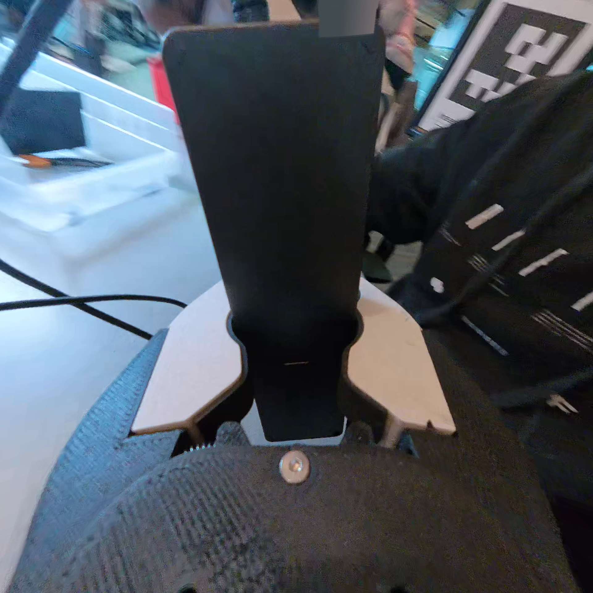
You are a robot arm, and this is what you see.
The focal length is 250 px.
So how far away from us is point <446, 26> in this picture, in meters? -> 4.332 m
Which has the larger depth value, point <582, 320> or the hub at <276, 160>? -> point <582, 320>
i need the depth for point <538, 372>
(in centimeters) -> 21.7 cm
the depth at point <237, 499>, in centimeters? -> 4.5 cm
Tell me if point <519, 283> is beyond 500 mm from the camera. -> no
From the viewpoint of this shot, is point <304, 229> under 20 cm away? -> yes
